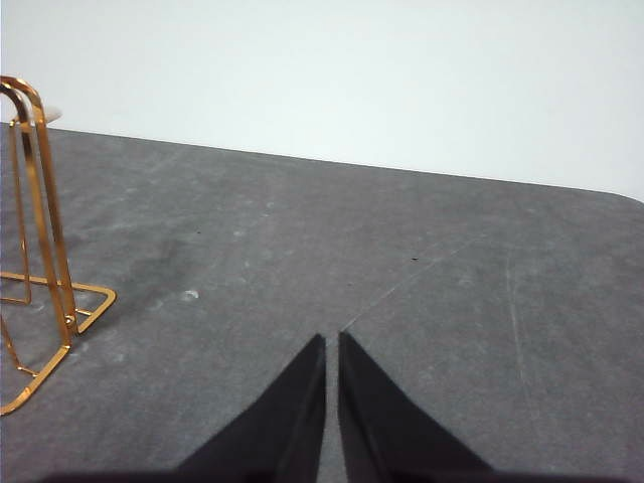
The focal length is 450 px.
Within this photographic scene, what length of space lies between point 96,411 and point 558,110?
691mm

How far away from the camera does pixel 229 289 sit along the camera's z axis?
0.390 meters

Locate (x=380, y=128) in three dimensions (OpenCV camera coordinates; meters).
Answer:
(0.079, -0.175, 0.708)

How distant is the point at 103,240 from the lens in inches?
17.38

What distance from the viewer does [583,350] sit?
36.5cm

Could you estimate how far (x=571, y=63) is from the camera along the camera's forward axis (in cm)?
64.7

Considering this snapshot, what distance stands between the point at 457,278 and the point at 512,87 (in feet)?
1.218

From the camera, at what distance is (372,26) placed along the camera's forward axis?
649 millimetres

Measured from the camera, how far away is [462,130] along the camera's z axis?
0.700m

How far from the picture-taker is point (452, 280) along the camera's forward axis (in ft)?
1.445

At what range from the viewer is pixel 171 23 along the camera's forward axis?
26.28 inches

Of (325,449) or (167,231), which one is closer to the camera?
(325,449)

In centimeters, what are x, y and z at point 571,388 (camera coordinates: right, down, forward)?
(17.2, 10.6, 32.5)

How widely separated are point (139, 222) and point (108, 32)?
1.226 feet

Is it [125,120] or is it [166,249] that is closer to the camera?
[166,249]

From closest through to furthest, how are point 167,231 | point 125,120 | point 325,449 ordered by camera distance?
point 325,449
point 167,231
point 125,120

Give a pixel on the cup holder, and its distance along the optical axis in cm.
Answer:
[40,231], 27.0 cm

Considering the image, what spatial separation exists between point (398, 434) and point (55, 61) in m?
0.820
